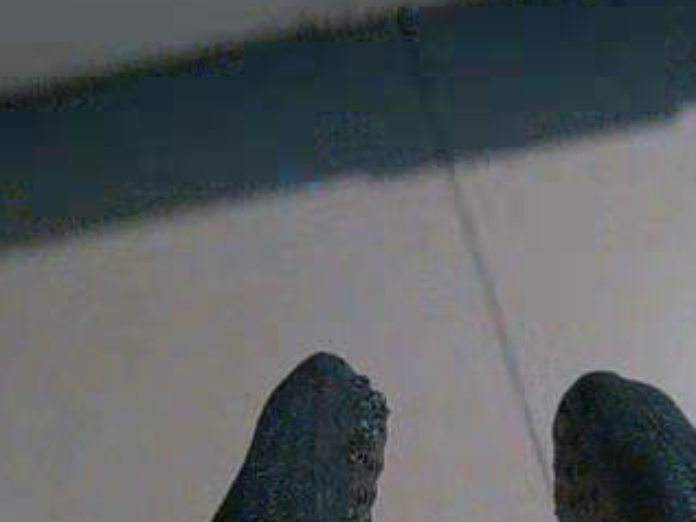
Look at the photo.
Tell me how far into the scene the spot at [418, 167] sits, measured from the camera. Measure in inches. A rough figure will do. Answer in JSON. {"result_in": 29}
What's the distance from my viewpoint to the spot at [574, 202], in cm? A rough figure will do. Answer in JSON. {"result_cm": 71}
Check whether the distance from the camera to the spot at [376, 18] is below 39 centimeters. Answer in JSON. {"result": false}
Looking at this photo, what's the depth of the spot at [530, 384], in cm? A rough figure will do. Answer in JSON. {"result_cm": 66}
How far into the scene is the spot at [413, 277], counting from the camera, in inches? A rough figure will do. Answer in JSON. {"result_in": 27}
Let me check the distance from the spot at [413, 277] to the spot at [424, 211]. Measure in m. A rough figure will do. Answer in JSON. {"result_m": 0.06}
